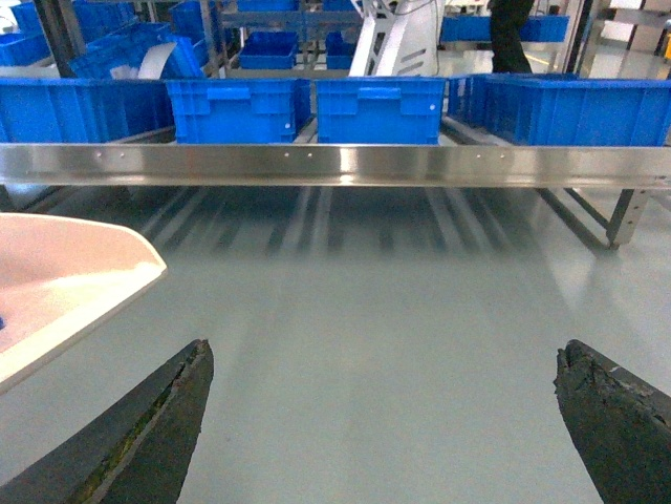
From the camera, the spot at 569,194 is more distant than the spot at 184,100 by 61 centimetres.
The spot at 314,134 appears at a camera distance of 118 centimetres.
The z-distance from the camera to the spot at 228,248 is 133 centimetres.
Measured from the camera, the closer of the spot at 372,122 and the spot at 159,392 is the spot at 159,392.
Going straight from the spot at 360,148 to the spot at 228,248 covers 56 centimetres.
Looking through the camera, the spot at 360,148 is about 101 centimetres away.
